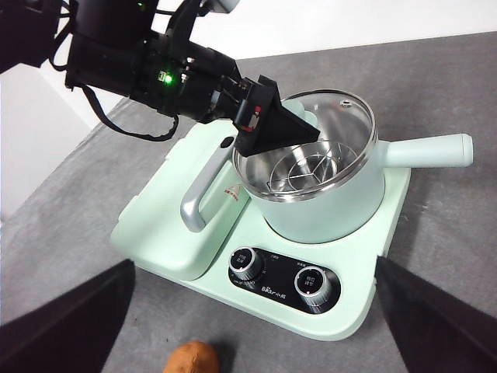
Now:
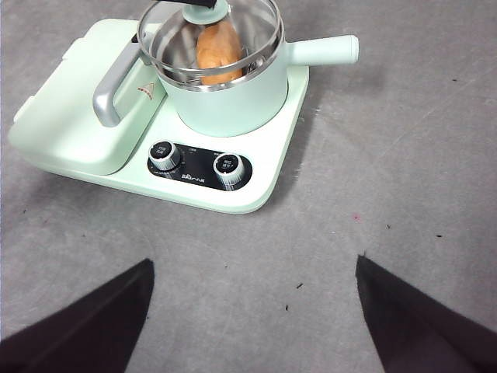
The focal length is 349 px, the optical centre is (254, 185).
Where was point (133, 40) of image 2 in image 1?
[222, 145]
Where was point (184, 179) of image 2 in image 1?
[264, 292]
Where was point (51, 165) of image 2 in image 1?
[142, 264]
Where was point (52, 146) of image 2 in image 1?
[141, 249]
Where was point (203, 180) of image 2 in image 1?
[283, 296]
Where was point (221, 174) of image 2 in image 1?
[303, 294]
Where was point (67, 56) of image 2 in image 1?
[169, 156]
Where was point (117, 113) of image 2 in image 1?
[202, 217]
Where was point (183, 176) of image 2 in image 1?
[263, 288]
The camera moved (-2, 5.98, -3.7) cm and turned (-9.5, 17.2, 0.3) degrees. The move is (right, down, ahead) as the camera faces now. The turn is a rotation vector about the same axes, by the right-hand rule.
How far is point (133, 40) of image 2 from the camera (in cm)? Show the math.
In image 1: (222, 145)
Lens distortion: small
With the camera's turn undone = (222, 145) rotated by (9.5, -17.2, -0.3) degrees = (106, 79)
Shift in y = 79 - 40 = 39 px
Pixels from centre = 79 - 185 = -106 px
Depth = (focal length × move down - pixels from centre × move ahead) / shift = (349 × 5.98 - (-106) × (-3.7)) / 39 = (2087.02 - 392.2) / 39 = 1694.82 / 39 = 43.5 cm
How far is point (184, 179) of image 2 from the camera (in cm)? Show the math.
In image 1: (264, 292)
Lens distortion: small
With the camera's turn undone = (264, 292) rotated by (9.5, -17.2, -0.3) degrees = (159, 234)
Shift in y = 234 - 179 = 55 px
Pixels from centre = 234 - 185 = 49 px
Depth = (focal length × move down - pixels from centre × move ahead) / shift = (349 × 5.98 - 49 × (-3.7)) / 55 = (2087.02 - (-181.3)) / 55 = 2268.32 / 55 = 41.2 cm
